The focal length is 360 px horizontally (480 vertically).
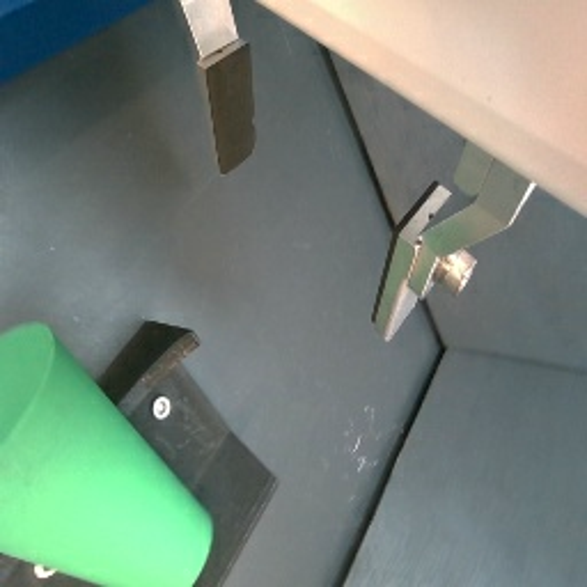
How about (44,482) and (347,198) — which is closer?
(44,482)

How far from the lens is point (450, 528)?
310mm

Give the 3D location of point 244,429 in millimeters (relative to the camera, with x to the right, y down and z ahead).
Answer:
(-30, 72, 251)

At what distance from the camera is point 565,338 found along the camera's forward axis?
0.359 m

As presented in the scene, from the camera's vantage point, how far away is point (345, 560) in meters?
0.307

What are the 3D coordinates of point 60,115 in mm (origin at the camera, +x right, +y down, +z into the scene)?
(-121, -71, 189)

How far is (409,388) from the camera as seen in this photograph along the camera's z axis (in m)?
0.359

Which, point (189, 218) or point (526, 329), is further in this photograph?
point (526, 329)

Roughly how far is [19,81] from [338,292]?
0.760ft

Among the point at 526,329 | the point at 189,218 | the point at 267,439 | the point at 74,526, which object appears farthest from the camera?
the point at 526,329

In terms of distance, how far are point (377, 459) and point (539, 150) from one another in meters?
0.299

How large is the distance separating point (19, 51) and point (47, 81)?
0.021 meters

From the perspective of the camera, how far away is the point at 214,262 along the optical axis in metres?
0.239

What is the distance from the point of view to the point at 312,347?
0.944 ft

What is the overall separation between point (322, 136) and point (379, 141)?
0.054 m

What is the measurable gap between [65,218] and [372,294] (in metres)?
0.243

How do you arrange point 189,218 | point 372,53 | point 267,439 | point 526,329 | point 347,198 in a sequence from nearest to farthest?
point 372,53, point 189,218, point 267,439, point 347,198, point 526,329

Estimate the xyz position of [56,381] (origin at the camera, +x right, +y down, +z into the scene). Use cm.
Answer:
(-6.1, 1.8, 9.4)

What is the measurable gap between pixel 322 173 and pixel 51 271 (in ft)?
0.649

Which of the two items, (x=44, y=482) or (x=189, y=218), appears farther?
(x=189, y=218)

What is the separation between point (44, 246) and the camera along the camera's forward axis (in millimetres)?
185

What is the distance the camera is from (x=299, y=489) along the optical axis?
10.97 inches

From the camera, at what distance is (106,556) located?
129 mm
